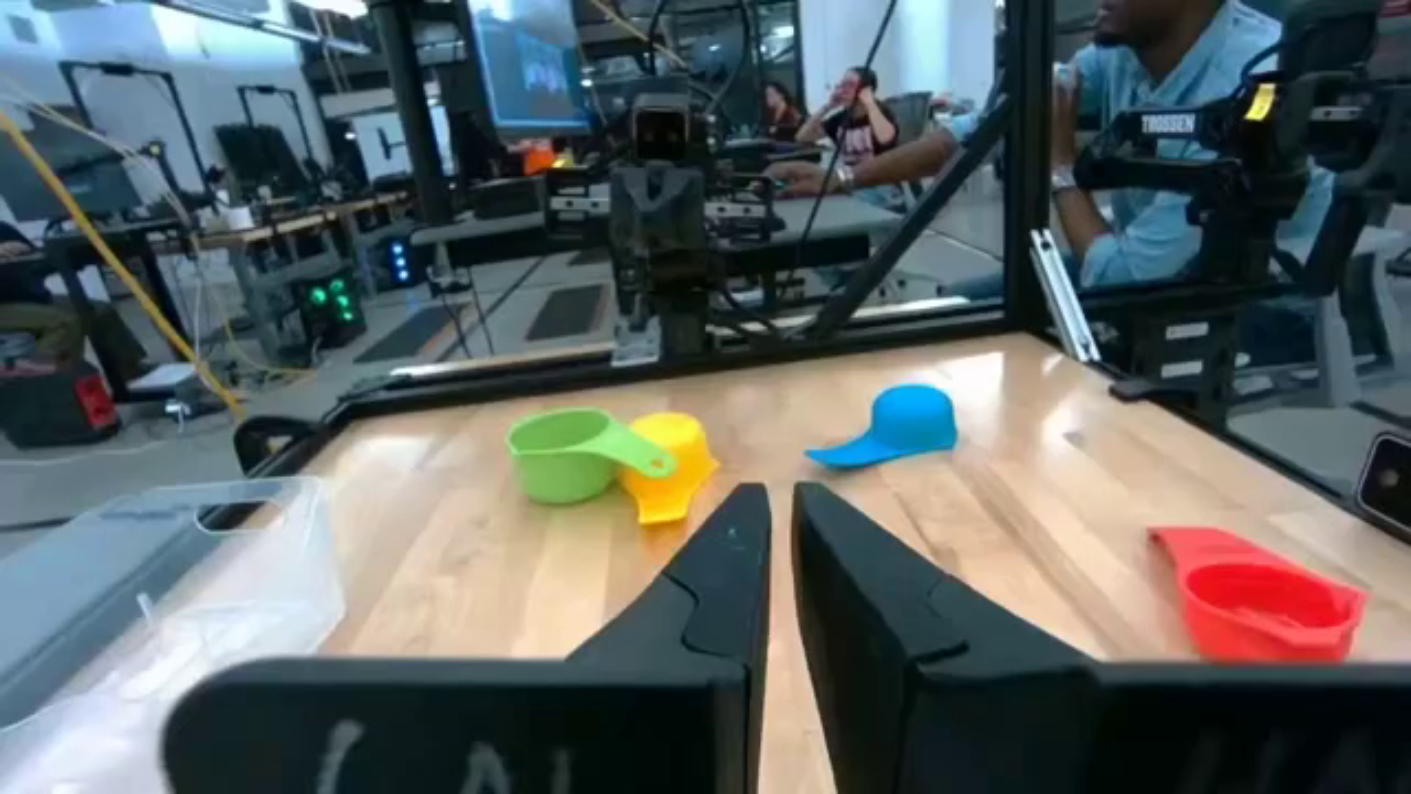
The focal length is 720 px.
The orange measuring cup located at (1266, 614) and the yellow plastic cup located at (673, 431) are 35.8 centimetres apart.
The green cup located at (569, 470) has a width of 9.4 centimetres.
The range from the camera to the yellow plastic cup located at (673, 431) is 53.1 centimetres.
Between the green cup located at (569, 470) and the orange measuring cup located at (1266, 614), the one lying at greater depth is the green cup.
